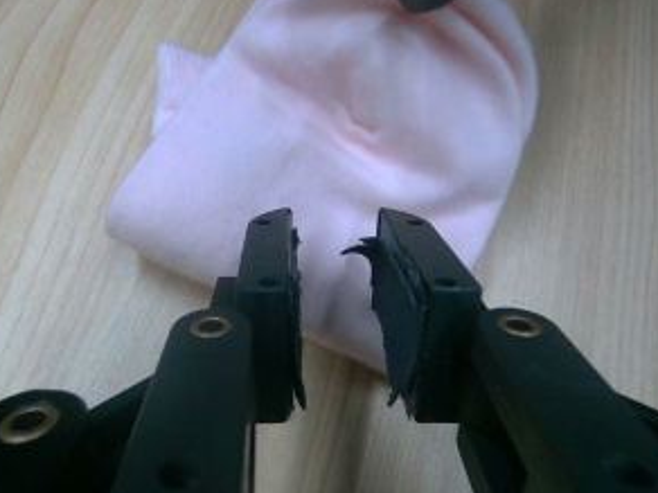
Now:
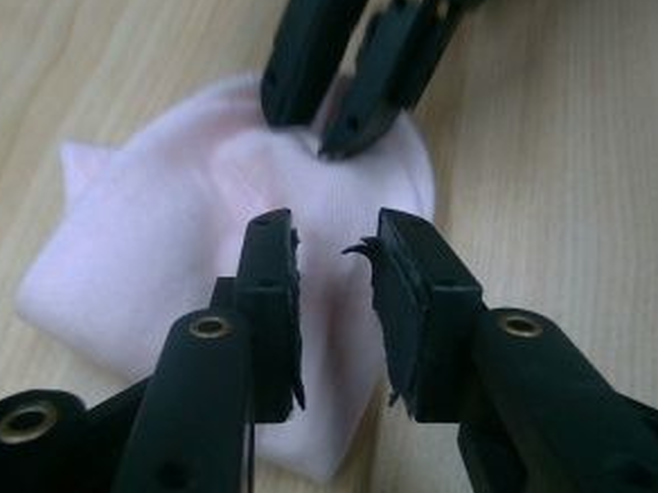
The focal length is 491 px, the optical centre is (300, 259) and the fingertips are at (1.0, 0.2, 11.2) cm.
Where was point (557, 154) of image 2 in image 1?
[616, 115]
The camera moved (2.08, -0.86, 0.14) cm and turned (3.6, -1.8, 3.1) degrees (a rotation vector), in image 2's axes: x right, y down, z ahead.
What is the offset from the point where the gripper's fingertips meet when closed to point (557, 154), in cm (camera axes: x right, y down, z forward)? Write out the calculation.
Same point in image 1: (616, 115)
Lens distortion: small
Without the rotation = (616, 115) rotated by (-3.6, 1.8, -3.1) degrees = (625, 128)
Parallax in x = 625 - 557 = 68 px
Pixels from centre = 625 - 300 = 325 px
Depth = (focal length * move right - pixels from centre * move ahead) / parallax = (491 * 2.08 - 325 * 0.14) / 68 = (1021.28 - 45.5) / 68 = 975.78 / 68 = 14.3 cm
Right of the camera = (x - centre x) * depth / focal length = (557 - 300) * 14.3 / 491 = 7.5 cm
Down from the camera = (y - centre y) * depth / focal length = (154 - 259) * 14.3 / 491 = -3.1 cm
Offset = (right, down, depth) - fingertips = (7.5, -3.1, 14.3) - (1.0, 0.2, 11.2) = (6.5, -3.3, 3.1) cm
Between the fingers? no
